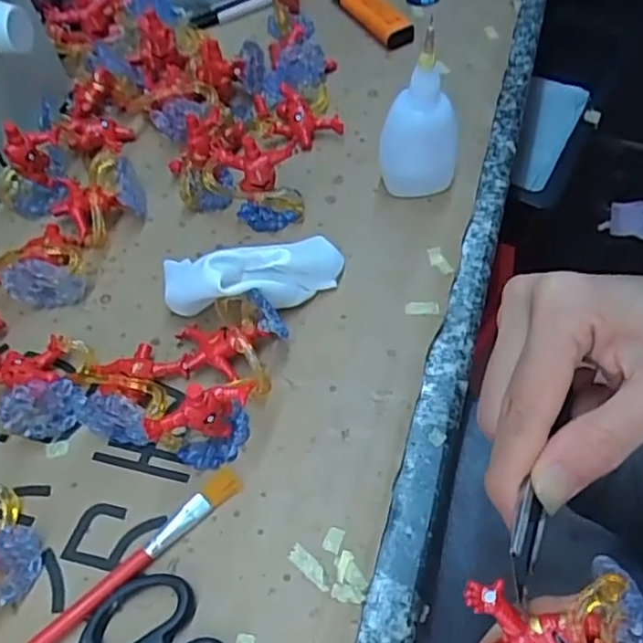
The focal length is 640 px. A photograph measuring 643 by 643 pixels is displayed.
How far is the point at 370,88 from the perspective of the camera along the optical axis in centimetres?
46.5

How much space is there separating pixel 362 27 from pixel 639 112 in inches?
20.95

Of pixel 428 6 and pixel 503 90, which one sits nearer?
pixel 503 90

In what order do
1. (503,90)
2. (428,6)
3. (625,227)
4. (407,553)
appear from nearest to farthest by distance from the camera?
(407,553)
(503,90)
(428,6)
(625,227)

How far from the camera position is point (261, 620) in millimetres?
270

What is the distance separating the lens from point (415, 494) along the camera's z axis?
30.0cm

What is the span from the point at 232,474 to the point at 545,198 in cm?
44.7

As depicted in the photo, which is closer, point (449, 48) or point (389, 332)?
point (389, 332)

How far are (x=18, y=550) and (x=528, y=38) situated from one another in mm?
473

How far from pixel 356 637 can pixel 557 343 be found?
157mm

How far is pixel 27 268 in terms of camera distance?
35.8 cm

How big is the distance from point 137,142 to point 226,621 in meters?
0.314

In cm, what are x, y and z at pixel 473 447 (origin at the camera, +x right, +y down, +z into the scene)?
(9.1, 7.6, 37.0)

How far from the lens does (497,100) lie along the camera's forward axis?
1.498 feet

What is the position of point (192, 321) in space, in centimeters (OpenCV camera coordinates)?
(-6.8, 0.1, 36.2)

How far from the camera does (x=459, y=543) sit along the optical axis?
34.5 centimetres

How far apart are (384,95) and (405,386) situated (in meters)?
0.232

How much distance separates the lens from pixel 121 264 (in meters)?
0.394

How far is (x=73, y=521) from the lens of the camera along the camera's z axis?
306 millimetres

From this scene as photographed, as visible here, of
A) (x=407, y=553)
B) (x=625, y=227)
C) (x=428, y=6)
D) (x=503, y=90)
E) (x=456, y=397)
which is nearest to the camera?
(x=407, y=553)

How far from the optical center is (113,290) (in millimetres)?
384

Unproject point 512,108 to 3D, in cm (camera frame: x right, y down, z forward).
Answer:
(13.6, -14.9, 45.6)

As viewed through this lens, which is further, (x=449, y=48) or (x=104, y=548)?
(x=449, y=48)
